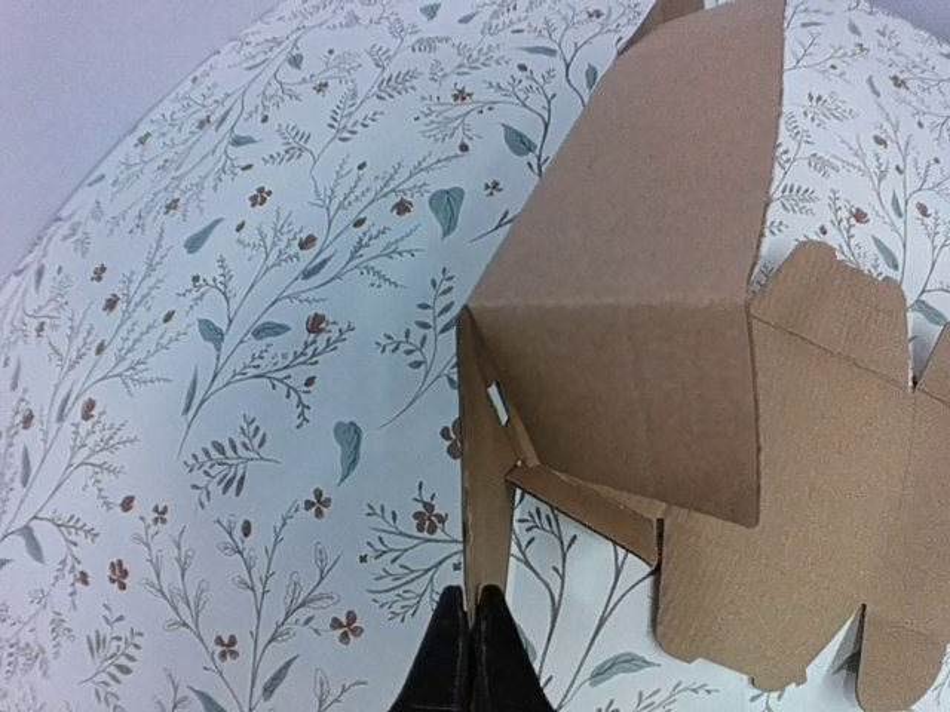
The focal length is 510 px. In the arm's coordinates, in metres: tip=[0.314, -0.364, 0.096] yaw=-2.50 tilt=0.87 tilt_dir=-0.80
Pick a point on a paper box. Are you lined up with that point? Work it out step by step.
Paper box: at (747, 436)
Where the gripper would land if lowered straight down: (472, 609)
Offset right in the picture ≈ 0.049 m
Offset up in the picture ≈ 0.027 m
Picture right, in the arm's axes = (cos(yaw), sin(yaw)) = (cos(-2.50), sin(-2.50)) = (-0.801, -0.598)
Picture up, in the arm's axes = (-sin(yaw), cos(yaw)) = (0.598, -0.801)
Move = offset right × picture right + offset up × picture up = 0.049 × (-0.801, -0.598) + 0.027 × (0.598, -0.801) = (-0.023, -0.051) m
New position = tip + move = (0.314, -0.364) + (-0.023, -0.051) = (0.291, -0.415) m
Length of the move = √((-0.023)² + (-0.051)²) = 0.056 m
Lined up (within 0.02 m)? 0.056 ≥ 0.02, so no
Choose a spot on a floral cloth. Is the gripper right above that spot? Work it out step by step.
Floral cloth: at (232, 448)
Where the gripper would land if lowered straight down: (472, 609)
Offset right in the picture ≈ -0.131 m
Offset up in the picture ≈ 0.057 m
Picture right, in the arm's axes = (cos(yaw), sin(yaw)) = (cos(-2.50), sin(-2.50)) = (-0.801, -0.598)
Picture up, in the arm's axes = (-sin(yaw), cos(yaw)) = (0.598, -0.801)
Move = offset right × picture right + offset up × picture up = -0.131 × (-0.801, -0.598) + 0.057 × (0.598, -0.801) = (0.139, 0.033) m
New position = tip + move = (0.314, -0.364) + (0.139, 0.033) = (0.453, -0.331) m
Length of the move = √(0.139² + 0.033²) = 0.143 m
Lined up (within 0.02 m)? 0.143 ≥ 0.02, so no
